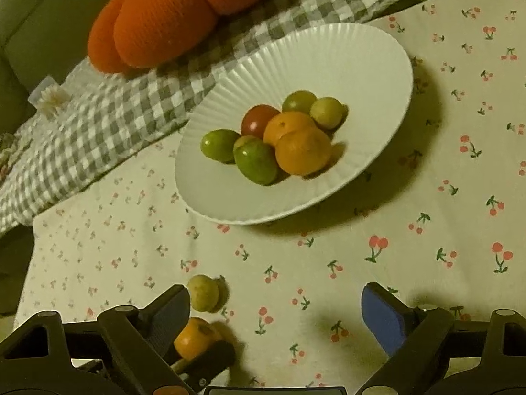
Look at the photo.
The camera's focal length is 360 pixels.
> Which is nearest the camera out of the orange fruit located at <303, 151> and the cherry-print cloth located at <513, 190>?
the cherry-print cloth
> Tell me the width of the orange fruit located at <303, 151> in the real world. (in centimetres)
3.8 cm
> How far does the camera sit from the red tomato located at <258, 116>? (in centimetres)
29.2 cm
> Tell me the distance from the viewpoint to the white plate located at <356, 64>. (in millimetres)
279 mm
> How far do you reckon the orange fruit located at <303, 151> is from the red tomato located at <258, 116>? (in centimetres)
8.1 cm
